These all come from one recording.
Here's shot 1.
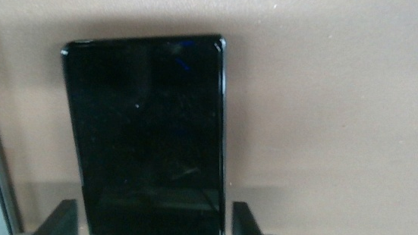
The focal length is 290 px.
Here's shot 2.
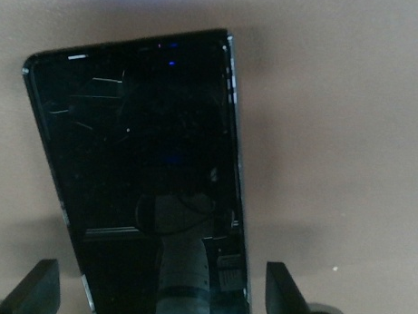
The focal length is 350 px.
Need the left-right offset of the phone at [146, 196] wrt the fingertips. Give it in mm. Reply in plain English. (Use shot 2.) Best guess: 5 millimeters to the left.
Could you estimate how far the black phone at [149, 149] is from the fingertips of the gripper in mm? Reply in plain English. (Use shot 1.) It's 53 millimeters.
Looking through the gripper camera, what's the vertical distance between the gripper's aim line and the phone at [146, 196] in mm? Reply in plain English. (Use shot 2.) Moving 45 millimeters up aligns it.
